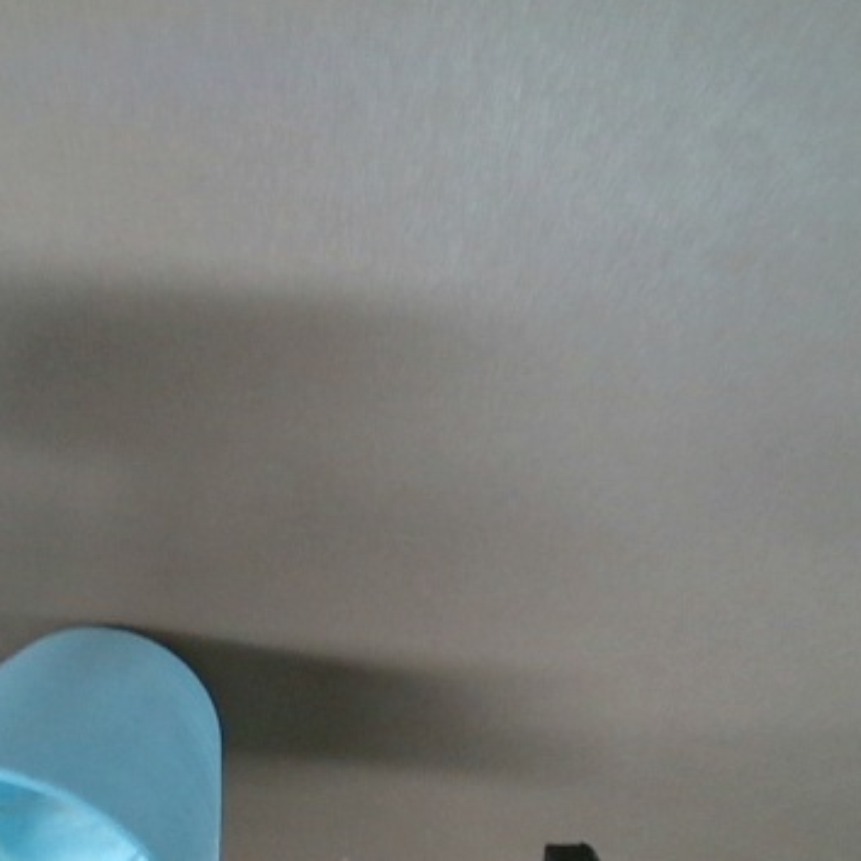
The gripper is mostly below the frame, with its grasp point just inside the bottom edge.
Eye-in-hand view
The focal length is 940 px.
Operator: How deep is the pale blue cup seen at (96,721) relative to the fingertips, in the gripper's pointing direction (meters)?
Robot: 0.007 m
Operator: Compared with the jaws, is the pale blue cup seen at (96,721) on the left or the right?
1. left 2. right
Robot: 1.
